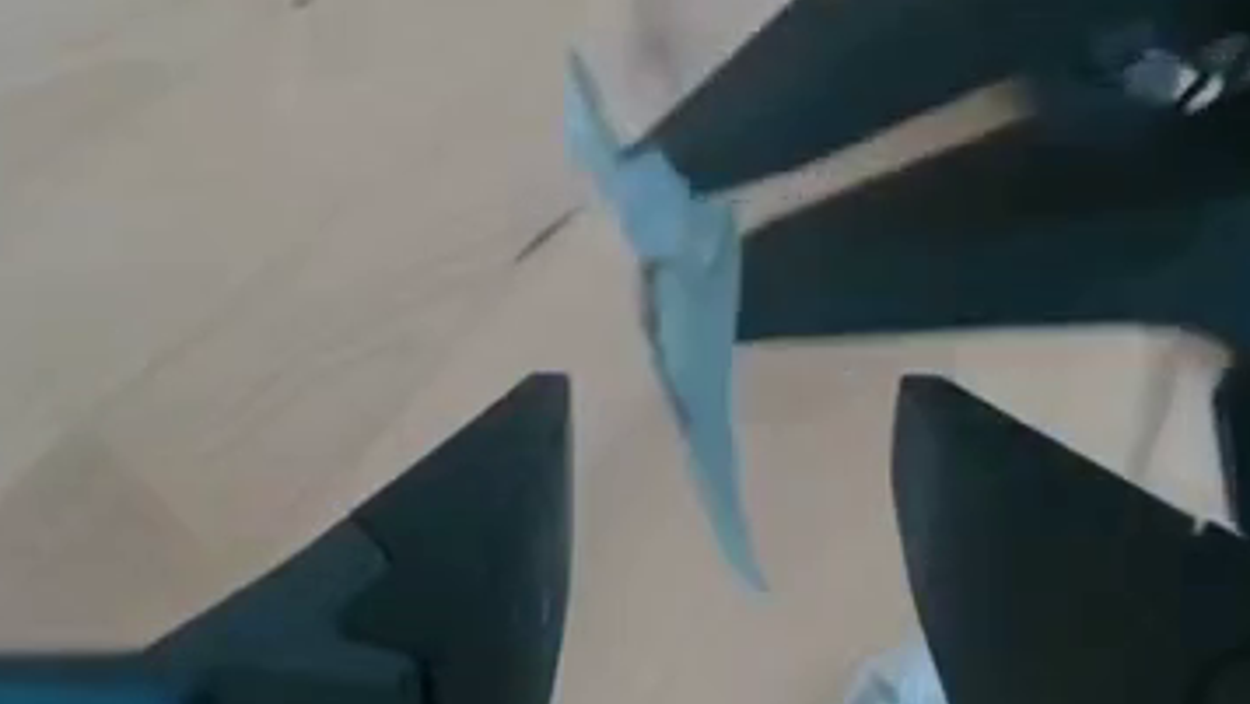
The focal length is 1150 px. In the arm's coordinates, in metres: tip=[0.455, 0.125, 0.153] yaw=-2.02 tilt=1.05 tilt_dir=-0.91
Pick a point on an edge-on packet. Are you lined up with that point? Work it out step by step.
Edge-on packet: pixel (677, 323)
Going straight down, the gripper lands at: (162, 693)
Error right in the picture ≈ -0.006 m, ignoring height (the point only appears right of the landing spot because of the viewpoint)
Error up in the picture ≈ 0.013 m
Picture right, in the arm's axes = (cos(yaw), sin(yaw)) = (cos(-2.02), sin(-2.02)) = (-0.434, -0.901)
Picture up, in the arm's axes = (-sin(yaw), cos(yaw)) = (0.901, -0.434)
Move = error right * picture right + error up * picture up = -0.006 * (-0.434, -0.901) + 0.013 * (0.901, -0.434) = (0.014, 0.000) m
Goal = tip + move = (0.455, 0.125) + (0.014, 0.000) = (0.469, 0.125) m
Length of the move = sqrt(0.014^2 + 0.000^2) = 0.014 m
Lined up (within 0.02 m)? 0.014 < 0.02, so yes
